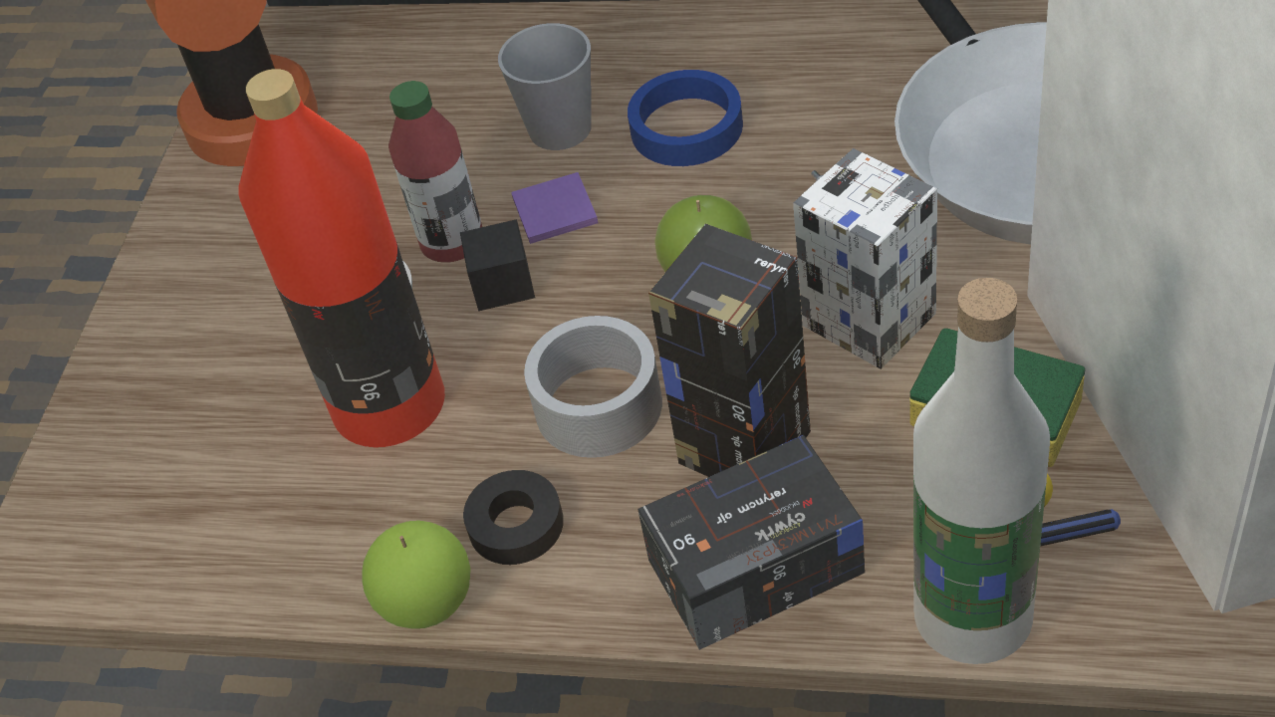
- the point at (1135, 397) vs the point at (879, 98), which is further away
- The point at (879, 98)
- Let me know the depth of the box @ (731, 350). Give it in cm.
- Approximately 105.8 centimeters
- Between the point at (340, 593) and the point at (989, 174), which is at greater depth?
- The point at (989, 174)
- Which is further into the scene, the point at (1161, 35) or the point at (682, 24)?
- The point at (682, 24)
- How much distance separates the camera from the bottle @ (338, 269)? Give it in cm.
- Approximately 110.7 centimeters
- Find the depth of the point at (937, 539). Give it in cm.
- Approximately 98.2 centimeters
- How far are the box @ (731, 350) and the bottle @ (338, 269) from each other? Give it in cm.
- Approximately 26.7 centimeters
